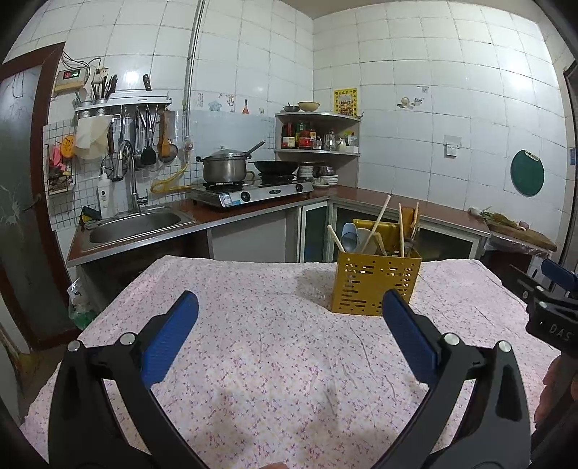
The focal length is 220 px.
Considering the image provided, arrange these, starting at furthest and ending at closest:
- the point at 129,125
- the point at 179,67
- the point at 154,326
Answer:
the point at 179,67, the point at 129,125, the point at 154,326

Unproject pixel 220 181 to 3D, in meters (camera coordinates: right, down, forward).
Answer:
(-0.357, -0.255, 1.113)

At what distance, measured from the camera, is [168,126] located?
106.5 cm

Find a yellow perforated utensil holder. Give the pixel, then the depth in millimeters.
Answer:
(374, 283), 370 millimeters

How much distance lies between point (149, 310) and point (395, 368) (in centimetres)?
45.1

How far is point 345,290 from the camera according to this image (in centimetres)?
38.8

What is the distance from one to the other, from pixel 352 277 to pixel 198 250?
2.598 ft

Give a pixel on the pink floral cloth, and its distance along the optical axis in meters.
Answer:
(275, 357), 0.296 meters

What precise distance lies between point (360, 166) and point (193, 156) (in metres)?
1.39

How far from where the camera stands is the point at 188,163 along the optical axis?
1.30m

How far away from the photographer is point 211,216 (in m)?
0.97

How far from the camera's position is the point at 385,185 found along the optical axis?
1.77 m

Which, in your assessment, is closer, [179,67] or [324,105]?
[179,67]

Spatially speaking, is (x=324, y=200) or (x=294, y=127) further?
(x=294, y=127)

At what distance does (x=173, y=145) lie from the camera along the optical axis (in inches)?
44.63

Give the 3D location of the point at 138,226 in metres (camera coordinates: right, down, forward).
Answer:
(-0.670, -0.019, 0.837)

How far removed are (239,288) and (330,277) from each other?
0.706ft

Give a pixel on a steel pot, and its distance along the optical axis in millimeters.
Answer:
[224,170], 1099 millimeters

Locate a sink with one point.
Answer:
(136, 227)

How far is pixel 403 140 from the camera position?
155.2 centimetres

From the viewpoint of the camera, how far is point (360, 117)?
174.7 cm

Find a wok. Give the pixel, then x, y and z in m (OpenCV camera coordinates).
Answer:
(276, 167), at (-0.076, -0.401, 1.382)
